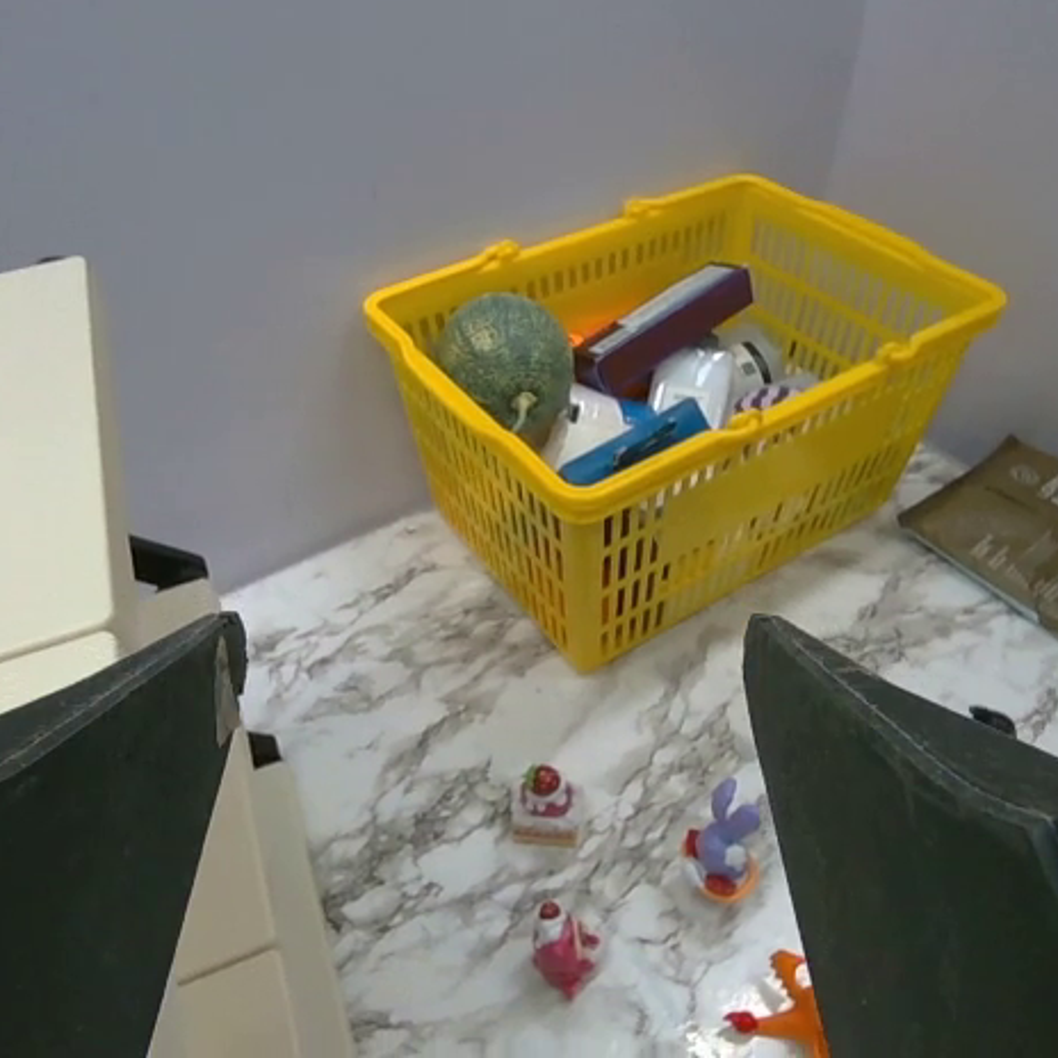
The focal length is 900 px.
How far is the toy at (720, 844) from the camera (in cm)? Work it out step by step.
True size: about 7.6 cm
Endpoints: (719, 901), (723, 780)
Size in pixels = sqrt((723 - 719)^2 + (901 - 780)^2) = 121 px
Depth = focal length * true size / size in pixels = 900 * 7.6 / 121 = 56.5 cm
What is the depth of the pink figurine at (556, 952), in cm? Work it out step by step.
True size: about 4.0 cm
Endpoints: (541, 972), (581, 922)
Size in pixels = sqrt((581 - 541)^2 + (972 - 922)^2) = 64 px
Depth = focal length * true size / size in pixels = 900 * 4.0 / 64 = 56.2 cm
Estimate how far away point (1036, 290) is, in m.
0.852
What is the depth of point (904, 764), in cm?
8.5
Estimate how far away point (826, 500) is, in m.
0.792
